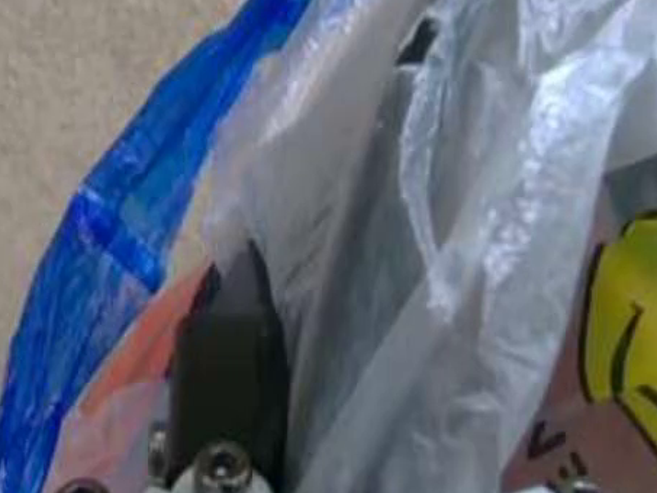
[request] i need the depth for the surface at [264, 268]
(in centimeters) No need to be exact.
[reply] 12
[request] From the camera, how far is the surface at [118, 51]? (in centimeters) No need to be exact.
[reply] 44
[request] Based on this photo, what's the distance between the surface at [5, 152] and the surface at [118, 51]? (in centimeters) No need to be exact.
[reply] 9
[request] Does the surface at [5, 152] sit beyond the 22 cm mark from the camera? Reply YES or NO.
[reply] YES.
